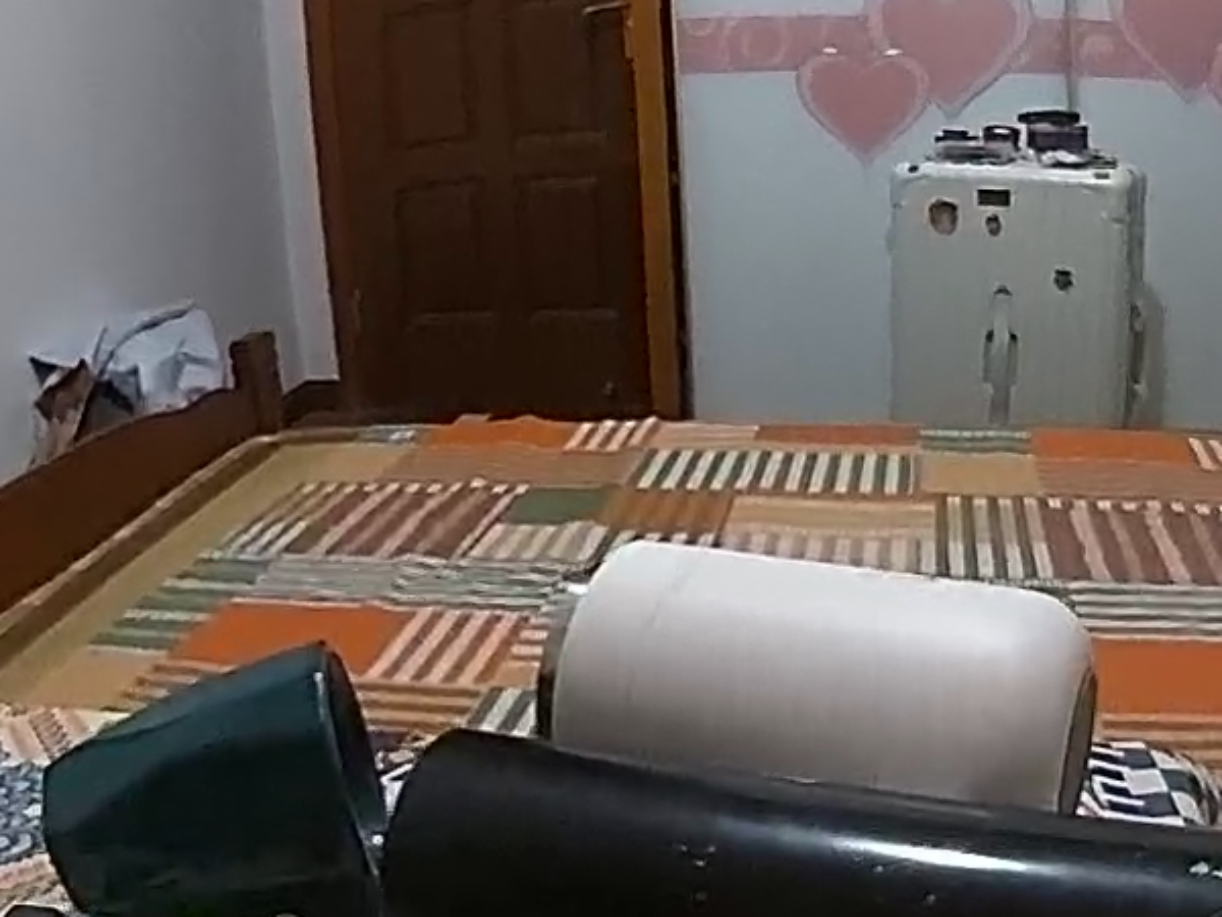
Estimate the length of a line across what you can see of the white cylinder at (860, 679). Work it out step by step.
Real size ~ 13.7 cm
Opposite edges: (557, 640), (1095, 710)
Size in the image = sqrt((1095 - 557)**2 + (710 - 640)**2) = 543 px
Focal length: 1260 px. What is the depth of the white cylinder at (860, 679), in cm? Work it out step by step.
Depth = focal length * real size / size in the image = 1260 * 13.7 / 543 = 31.8 cm
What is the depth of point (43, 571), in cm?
107.9
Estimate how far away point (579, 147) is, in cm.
268.8
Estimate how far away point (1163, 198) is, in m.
1.961
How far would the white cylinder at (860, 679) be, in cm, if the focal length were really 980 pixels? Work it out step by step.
Depth = focal length * real size / size in the image = 980 * 13.7 / 543 = 24.7 cm
